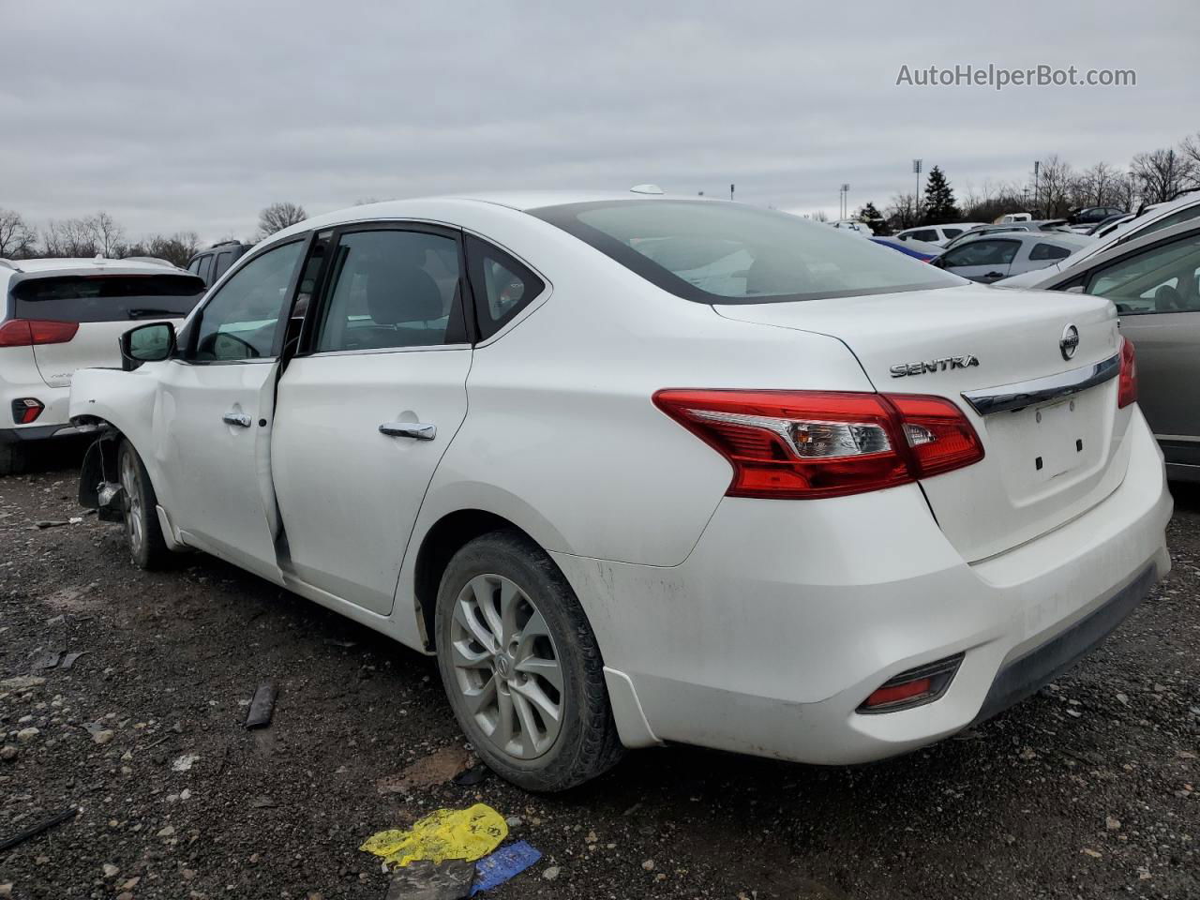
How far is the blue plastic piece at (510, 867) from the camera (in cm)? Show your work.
Opposite edges: (470, 891), (540, 852)
Actual size ≈ 20.1 cm
Apparent size = sqrt((540 - 470)^2 + (891 - 852)^2) = 80 px
Focal length ≈ 990 px
Distance from the camera = focal length * actual size / apparent size = 990 * 20.1 / 80 = 248.7 cm
